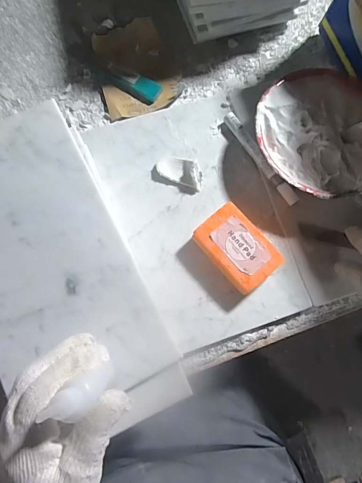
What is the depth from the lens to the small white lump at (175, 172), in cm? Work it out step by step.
Edges: (156, 163), (202, 181)
Real size parallel to the image plane ≈ 6.1 cm
Size in the image = sqrt((202 - 156)^2 + (181 - 163)^2) = 49 px
Focal length ≈ 320 px
Depth = focal length * real size / size in the image = 320 * 6.1 / 49 = 39.8 cm
